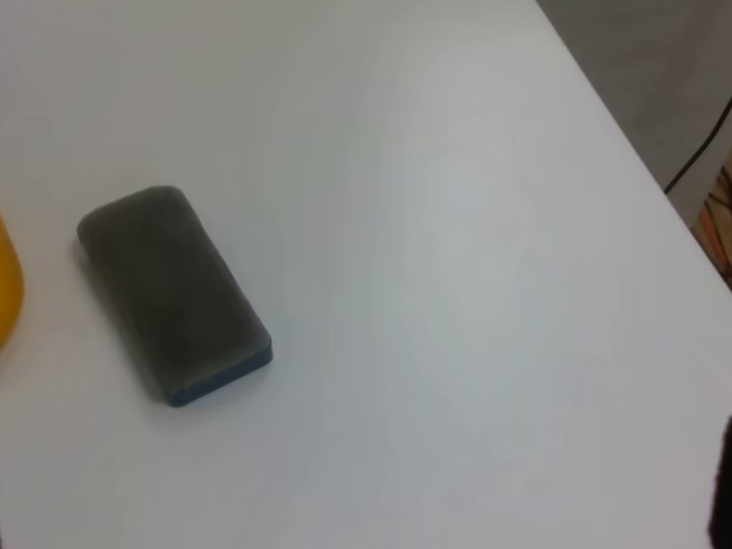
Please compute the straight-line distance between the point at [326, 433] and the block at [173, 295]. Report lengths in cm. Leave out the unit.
8.4

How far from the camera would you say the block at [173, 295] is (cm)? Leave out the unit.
34.8

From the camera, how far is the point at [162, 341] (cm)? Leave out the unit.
33.6

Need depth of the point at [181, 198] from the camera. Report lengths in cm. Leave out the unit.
37.3

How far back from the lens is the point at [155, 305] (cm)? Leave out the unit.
34.5

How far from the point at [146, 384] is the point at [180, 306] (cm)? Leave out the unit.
3.3

